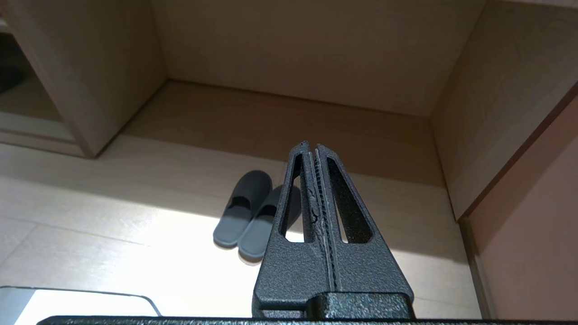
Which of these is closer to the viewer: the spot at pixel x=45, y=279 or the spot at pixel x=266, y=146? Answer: the spot at pixel x=45, y=279
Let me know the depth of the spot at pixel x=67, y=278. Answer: 27.5 inches
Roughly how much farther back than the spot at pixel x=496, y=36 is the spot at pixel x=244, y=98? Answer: 17.1 inches
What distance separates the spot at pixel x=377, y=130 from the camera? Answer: 45.3 inches
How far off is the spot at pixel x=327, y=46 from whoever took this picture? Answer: 43.0 inches
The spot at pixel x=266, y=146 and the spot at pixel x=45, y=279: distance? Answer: 27.7 inches
